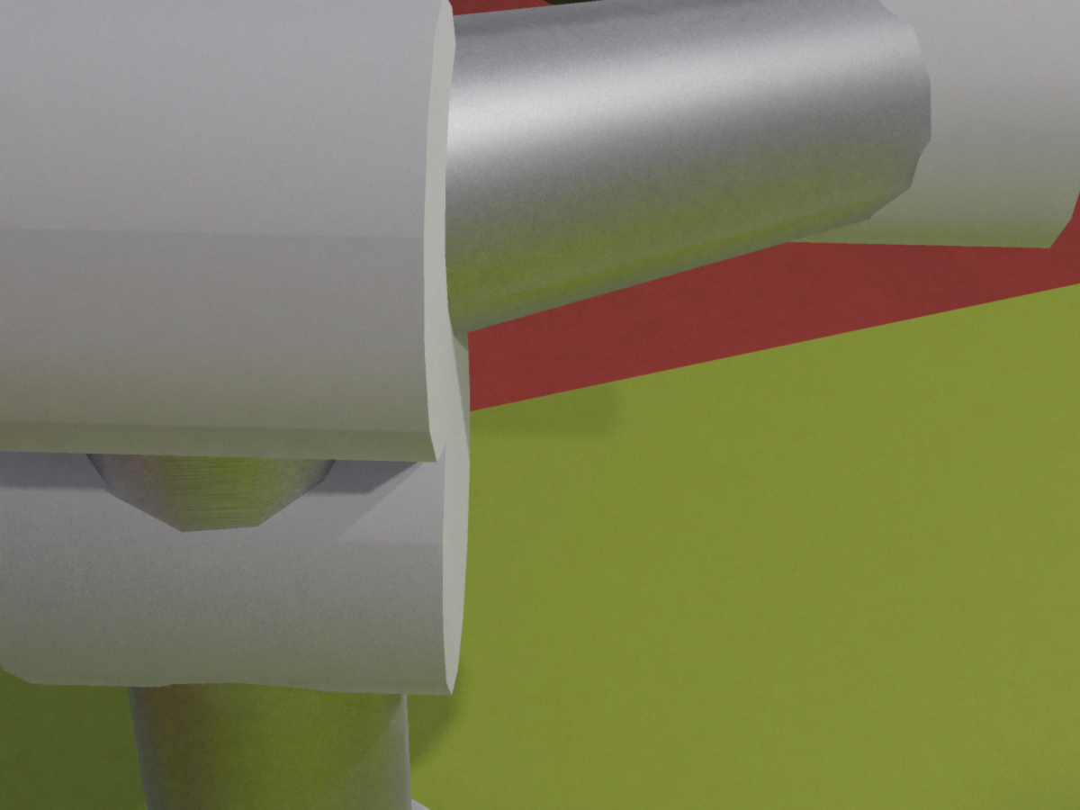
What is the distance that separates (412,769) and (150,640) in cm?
24.0

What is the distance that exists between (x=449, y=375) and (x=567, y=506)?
0.374 metres

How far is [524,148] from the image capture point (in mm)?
346

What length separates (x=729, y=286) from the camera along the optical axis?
2352 millimetres

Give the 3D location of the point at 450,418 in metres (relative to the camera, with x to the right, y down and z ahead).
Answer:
(-0.020, 0.003, 0.363)

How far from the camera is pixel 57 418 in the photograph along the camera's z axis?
0.307 m

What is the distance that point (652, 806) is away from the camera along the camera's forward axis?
0.571 m

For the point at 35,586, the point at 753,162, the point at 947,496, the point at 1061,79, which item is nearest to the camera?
the point at 35,586

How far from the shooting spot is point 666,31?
393 mm

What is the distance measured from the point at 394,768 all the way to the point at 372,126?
208 mm

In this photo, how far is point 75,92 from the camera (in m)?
0.288

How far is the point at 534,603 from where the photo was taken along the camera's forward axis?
0.666 m

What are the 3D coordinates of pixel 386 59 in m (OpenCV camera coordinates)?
(-0.028, -0.064, 0.293)

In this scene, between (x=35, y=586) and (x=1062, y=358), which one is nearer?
(x=35, y=586)

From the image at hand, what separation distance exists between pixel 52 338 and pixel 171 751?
15.0 cm

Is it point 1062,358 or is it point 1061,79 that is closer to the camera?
point 1061,79

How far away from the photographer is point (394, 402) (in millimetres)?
301

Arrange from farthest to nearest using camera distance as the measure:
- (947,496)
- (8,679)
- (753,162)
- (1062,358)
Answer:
(1062,358), (947,496), (8,679), (753,162)

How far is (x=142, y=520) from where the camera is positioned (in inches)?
13.75

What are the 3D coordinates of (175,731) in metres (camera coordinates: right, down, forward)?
(-0.091, 0.082, 0.396)

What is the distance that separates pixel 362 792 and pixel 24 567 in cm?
11.5

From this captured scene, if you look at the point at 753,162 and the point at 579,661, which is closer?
the point at 753,162
